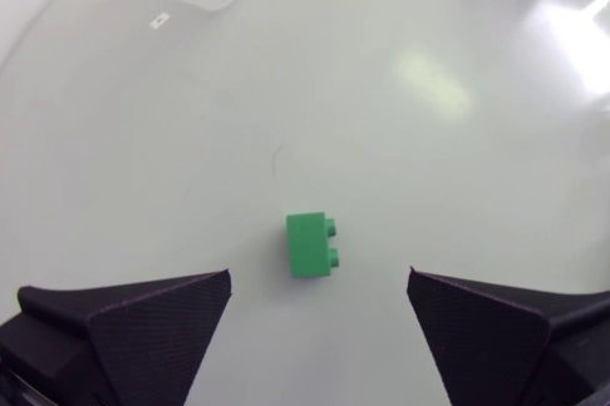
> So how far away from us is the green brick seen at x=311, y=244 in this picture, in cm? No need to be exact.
Roughly 14 centimeters from the viewpoint.
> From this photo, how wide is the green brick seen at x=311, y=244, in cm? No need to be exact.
Roughly 2 centimeters.
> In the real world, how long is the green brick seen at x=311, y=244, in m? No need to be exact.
About 0.03 meters, I think.
